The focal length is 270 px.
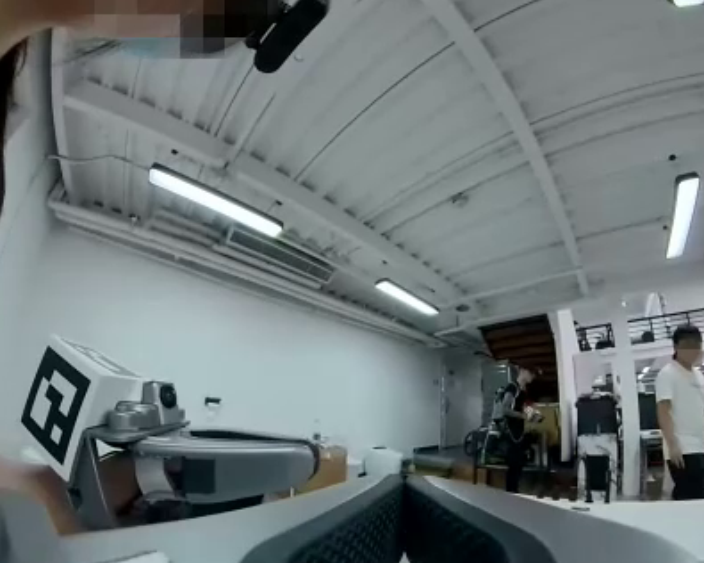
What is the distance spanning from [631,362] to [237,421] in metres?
4.810

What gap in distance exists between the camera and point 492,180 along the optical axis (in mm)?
1961

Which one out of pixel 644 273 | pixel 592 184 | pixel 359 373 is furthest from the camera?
pixel 359 373

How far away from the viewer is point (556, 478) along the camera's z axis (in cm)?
212.1

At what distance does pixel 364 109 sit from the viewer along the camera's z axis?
1.677 m

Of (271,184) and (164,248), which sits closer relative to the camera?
(271,184)

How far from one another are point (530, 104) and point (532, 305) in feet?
9.606

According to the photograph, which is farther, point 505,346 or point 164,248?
point 505,346

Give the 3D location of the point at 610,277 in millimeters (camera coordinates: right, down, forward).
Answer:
(3325, -236, 2607)

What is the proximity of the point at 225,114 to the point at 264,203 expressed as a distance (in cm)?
90.7

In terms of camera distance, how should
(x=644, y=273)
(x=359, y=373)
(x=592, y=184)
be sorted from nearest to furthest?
(x=592, y=184), (x=644, y=273), (x=359, y=373)

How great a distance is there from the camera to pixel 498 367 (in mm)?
3661

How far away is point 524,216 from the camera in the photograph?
2201 mm

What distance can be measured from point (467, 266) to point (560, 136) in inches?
73.33

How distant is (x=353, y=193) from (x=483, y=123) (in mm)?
1164

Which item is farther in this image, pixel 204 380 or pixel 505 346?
pixel 505 346

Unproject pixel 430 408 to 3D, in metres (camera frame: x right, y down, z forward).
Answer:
(1.506, 2.500, 4.762)

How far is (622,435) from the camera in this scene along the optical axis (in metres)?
1.797

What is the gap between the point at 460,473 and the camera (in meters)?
3.179

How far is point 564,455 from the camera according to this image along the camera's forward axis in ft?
7.862

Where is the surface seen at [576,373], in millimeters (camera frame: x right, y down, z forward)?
(3939, 1481, 3551)

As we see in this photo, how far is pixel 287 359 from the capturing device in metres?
3.497

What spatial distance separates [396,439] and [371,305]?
235.6 cm
